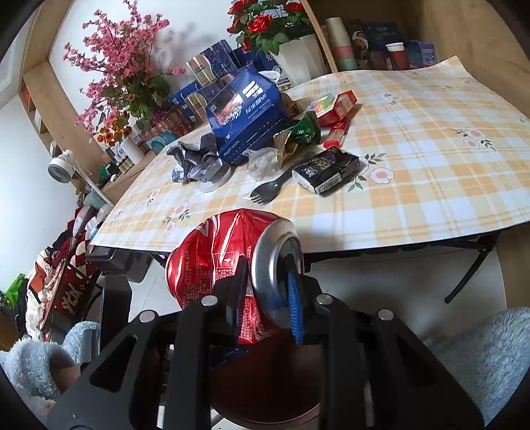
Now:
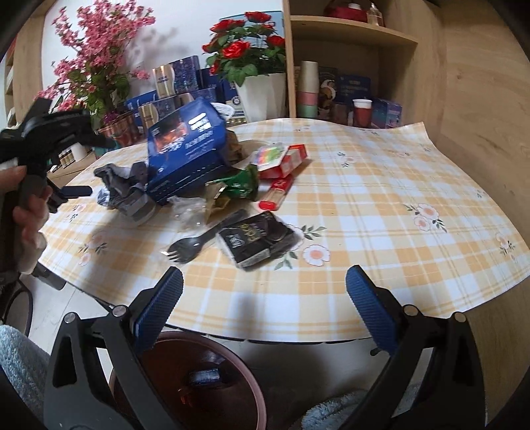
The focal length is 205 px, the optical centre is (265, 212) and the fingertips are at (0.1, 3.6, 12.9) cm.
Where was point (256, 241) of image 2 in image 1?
[328, 168]
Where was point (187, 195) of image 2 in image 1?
[259, 148]
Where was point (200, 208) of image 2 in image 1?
[273, 157]
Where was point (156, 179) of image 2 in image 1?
[226, 144]
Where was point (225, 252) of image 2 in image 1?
[302, 183]
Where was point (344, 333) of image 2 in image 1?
[416, 237]
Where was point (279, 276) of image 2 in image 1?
[352, 196]
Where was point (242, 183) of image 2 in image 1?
[306, 129]
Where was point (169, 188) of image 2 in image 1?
[240, 147]
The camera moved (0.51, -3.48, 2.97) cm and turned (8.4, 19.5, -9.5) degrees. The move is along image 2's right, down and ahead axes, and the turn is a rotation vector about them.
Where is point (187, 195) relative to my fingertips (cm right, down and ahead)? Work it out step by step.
Same point in image 1: (259, 148)
Lens distortion: too large to triangulate
Depth ≈ 27.7 cm
Right of the camera ≈ -11.1 cm
Down from the camera ≈ -2.3 cm
Offset = (right, down, depth) − fingertips = (-11.1, -2.3, 27.7) − (0.1, 3.6, 12.9) = (-11.2, -5.9, 14.8) cm
Between the fingers? no
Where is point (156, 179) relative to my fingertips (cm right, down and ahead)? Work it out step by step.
Same point in image 1: (226, 144)
Lens distortion: large, but it has little effect on this depth
With the camera's turn undone = (226, 144) rotated by (-8.4, -19.5, 9.5) degrees = (160, 158)
Disparity in y = 158 − 179 = -21 px
Pixels from centre = 158 − 212 = -54 px
Depth = (focal length × move down − pixels from centre × move ahead) ÷ disparity = (205 × (-3.48) − (-54) × 2.97) ÷ (-21) = (-713.4 − (-160.38)) ÷ (-21) = -553.02 ÷ (-21) = 26.3 cm
Right of the camera ≈ -15.7 cm
Down from the camera ≈ -4.8 cm
Offset = (right, down, depth) − fingertips = (-15.7, -4.8, 26.3) − (0.1, 3.6, 12.9) = (-15.8, -8.4, 13.4) cm
Between the fingers? no
